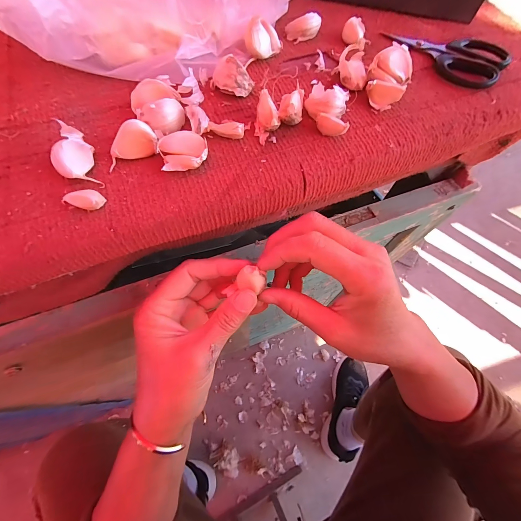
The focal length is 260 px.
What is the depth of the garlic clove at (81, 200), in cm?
16.6
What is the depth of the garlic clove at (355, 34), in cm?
24.8
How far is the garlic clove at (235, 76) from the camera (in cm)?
20.9
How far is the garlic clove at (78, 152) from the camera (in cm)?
16.8
